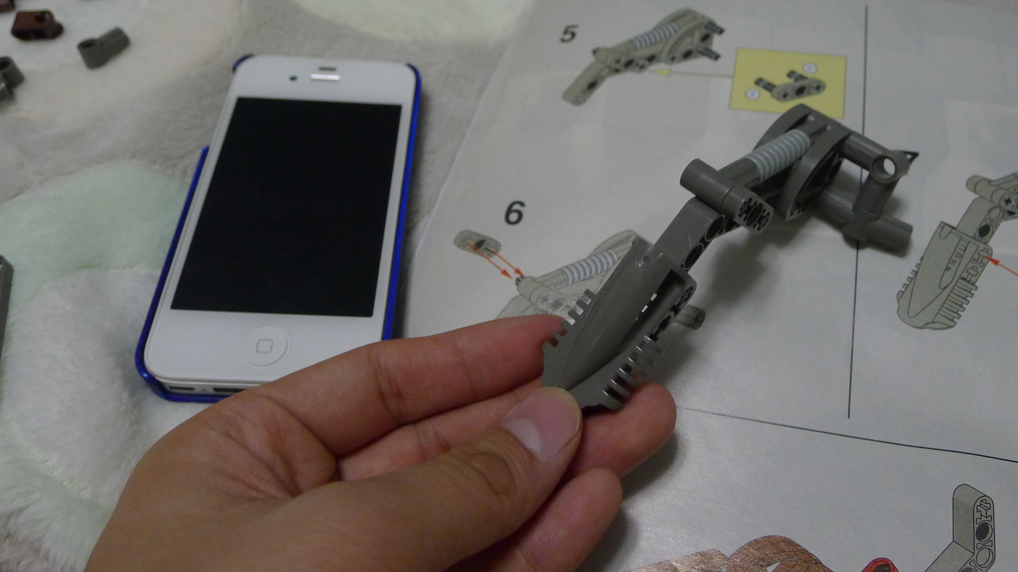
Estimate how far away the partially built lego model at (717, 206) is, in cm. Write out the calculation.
Endpoints: (544, 362), (917, 153)
Actual size ≈ 10.2 cm
Apparent size = sqrt((917 - 544)^2 + (362 - 153)^2) = 428 px
Focal length ≈ 820 px
Distance = focal length * actual size / apparent size = 820 * 10.2 / 428 = 19.5 cm
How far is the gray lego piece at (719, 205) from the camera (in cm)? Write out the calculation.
Endpoints: (544, 363), (917, 154)
Actual size ≈ 10.2 cm
Apparent size = sqrt((917 - 544)^2 + (363 - 154)^2) = 428 px
Distance = focal length * actual size / apparent size = 820 * 10.2 / 428 = 19.5 cm
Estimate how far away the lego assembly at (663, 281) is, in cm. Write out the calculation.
Endpoints: (544, 360), (917, 154)
Actual size ≈ 10.1 cm
Apparent size = sqrt((917 - 544)^2 + (360 - 154)^2) = 426 px
Distance = focal length * actual size / apparent size = 820 * 10.1 / 426 = 19.4 cm
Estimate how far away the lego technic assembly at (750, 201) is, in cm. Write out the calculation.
Endpoints: (543, 361), (916, 152)
Actual size ≈ 10.2 cm
Apparent size = sqrt((916 - 543)^2 + (361 - 152)^2) = 428 px
Distance = focal length * actual size / apparent size = 820 * 10.2 / 428 = 19.5 cm
